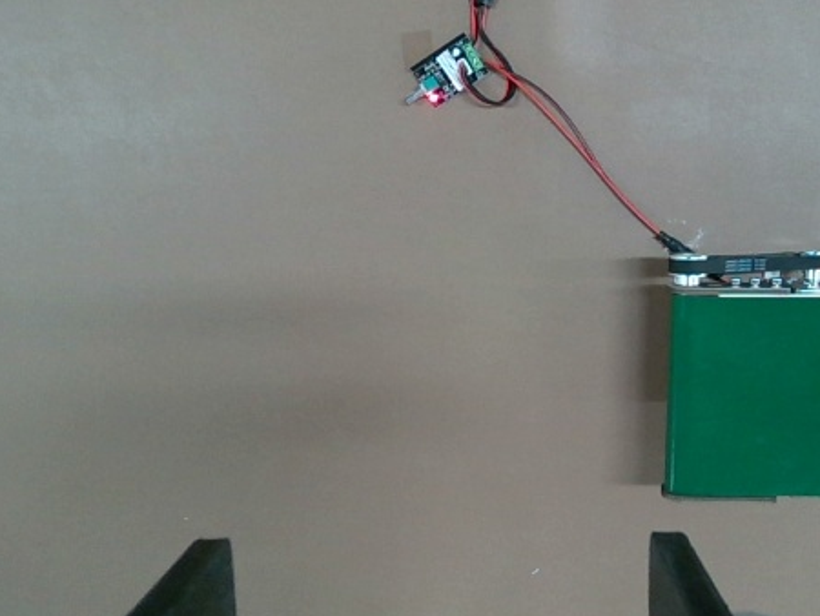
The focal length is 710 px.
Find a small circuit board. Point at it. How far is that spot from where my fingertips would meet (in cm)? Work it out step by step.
Where the fingertips would meet: at (446, 551), depth ≈ 16.4 cm
Small circuit board: at (441, 75), depth ≈ 53.7 cm
Forward = object depth − fingertip depth = 53.7 − 16.4 = 37.3 cm
Right of the fingertips ≈ -2.7 cm
Down from the fingertips ≈ -22.1 cm
Distance = √(forward² + right² + down²) = √(37.3² + (-2.7)² + (-22.1)²) = 43.4 cm
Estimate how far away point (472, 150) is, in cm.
55.1
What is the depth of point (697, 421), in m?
0.505
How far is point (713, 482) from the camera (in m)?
0.510
